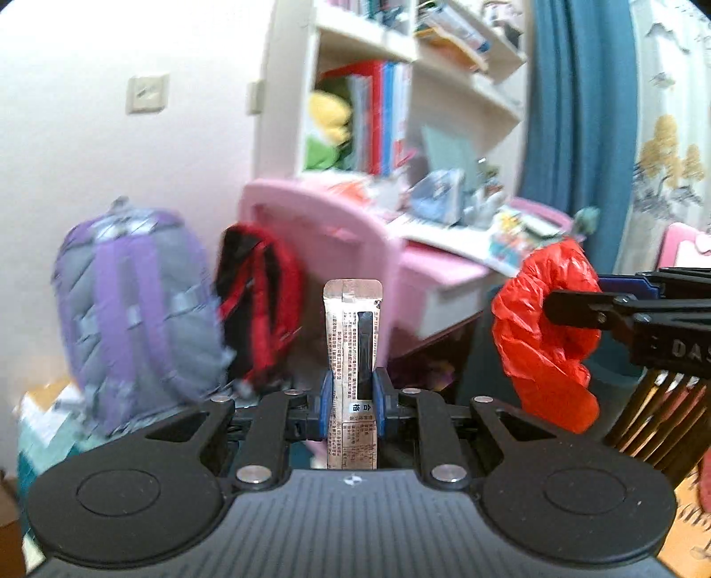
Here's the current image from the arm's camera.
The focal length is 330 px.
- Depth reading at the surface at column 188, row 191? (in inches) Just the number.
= 26.4
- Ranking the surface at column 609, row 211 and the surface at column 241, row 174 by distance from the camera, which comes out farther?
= surface at column 609, row 211
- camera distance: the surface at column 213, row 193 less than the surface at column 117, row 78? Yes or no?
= No
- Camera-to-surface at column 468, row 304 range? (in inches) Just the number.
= 19.2
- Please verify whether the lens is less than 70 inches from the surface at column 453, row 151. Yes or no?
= Yes
